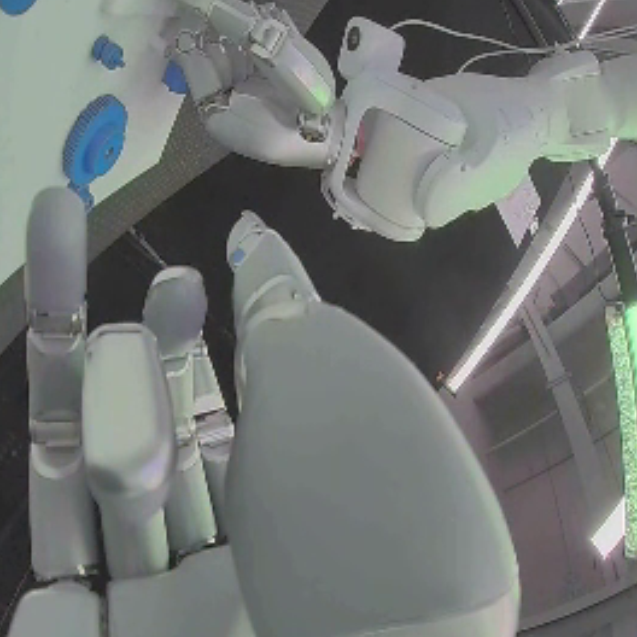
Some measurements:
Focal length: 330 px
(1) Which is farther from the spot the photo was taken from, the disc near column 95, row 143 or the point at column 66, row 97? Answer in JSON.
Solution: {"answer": "disc near column 95, row 143"}
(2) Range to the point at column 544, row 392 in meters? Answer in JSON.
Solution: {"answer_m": 2.635}
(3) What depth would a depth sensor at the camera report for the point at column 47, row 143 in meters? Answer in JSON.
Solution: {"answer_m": 0.156}
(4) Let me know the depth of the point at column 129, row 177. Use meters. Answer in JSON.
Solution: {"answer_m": 0.322}
